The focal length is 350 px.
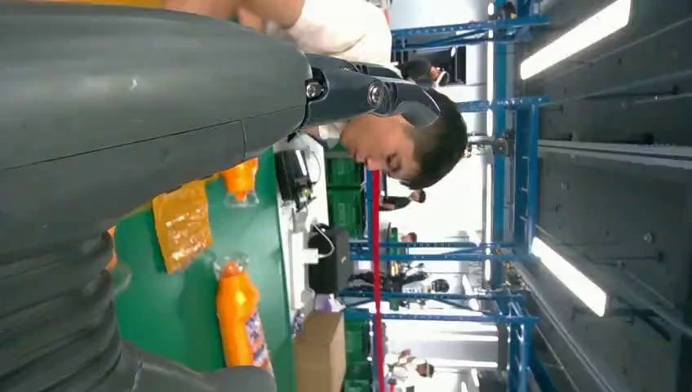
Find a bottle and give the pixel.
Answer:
(237,315)

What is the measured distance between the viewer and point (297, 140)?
1.026 m
